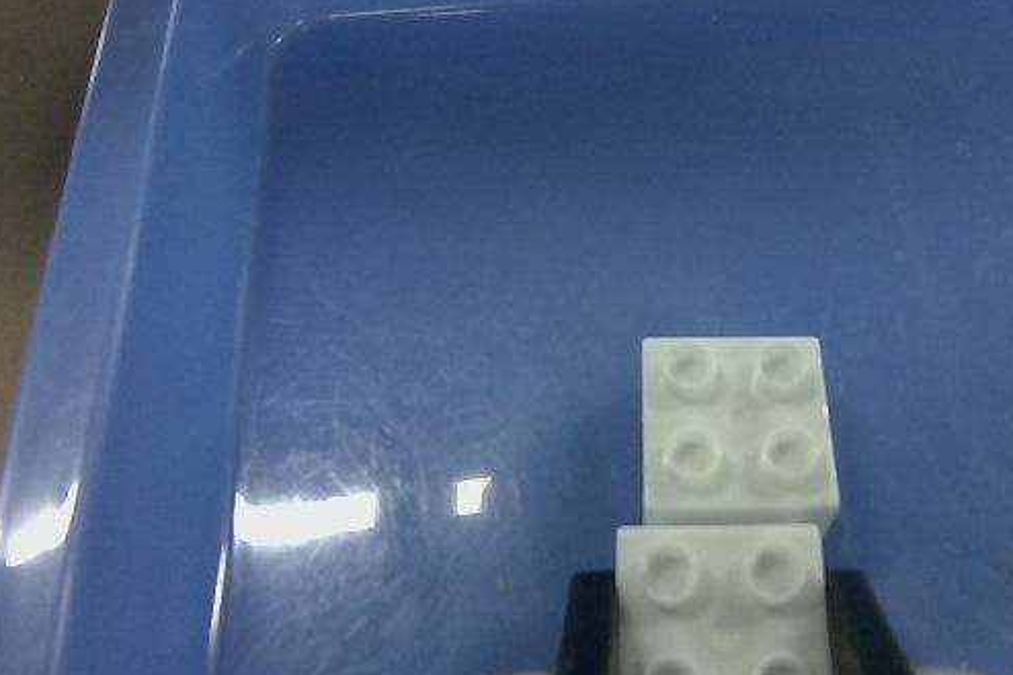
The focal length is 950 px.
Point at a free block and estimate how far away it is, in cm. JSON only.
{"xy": [737, 433], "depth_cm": 16.2}
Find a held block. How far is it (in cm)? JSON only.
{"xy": [724, 637], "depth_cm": 14.1}
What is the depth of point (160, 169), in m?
0.185
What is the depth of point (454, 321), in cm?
19.6
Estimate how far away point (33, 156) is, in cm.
21.9
